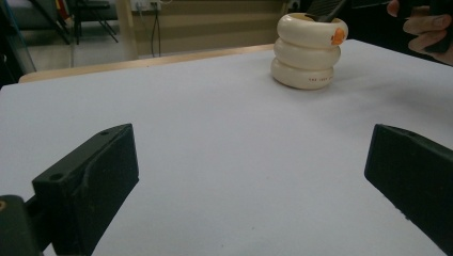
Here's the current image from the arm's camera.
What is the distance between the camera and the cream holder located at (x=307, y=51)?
Approximately 333mm.
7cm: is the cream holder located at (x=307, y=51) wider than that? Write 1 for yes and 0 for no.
1
